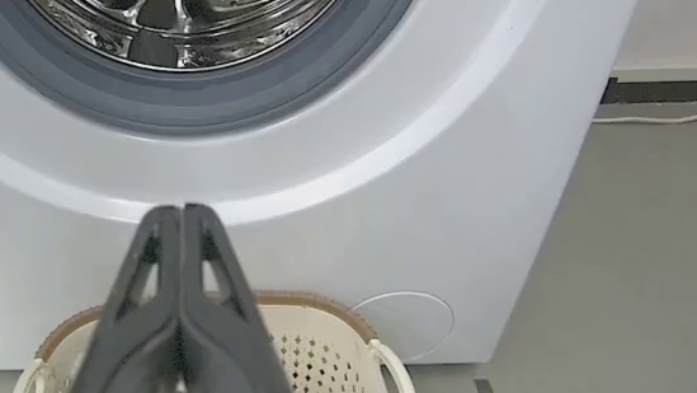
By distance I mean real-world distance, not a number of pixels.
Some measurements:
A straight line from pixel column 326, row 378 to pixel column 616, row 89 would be 812 millimetres long.
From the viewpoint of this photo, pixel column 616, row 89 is 1164 millimetres away.
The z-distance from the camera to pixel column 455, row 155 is 510 millimetres.
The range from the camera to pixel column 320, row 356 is 590 millimetres.
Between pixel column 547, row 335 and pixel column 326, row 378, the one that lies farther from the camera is pixel column 547, row 335.
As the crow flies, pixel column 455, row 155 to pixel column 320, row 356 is 224 millimetres.
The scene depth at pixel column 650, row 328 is 808 millimetres.
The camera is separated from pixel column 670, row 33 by 1126 millimetres.
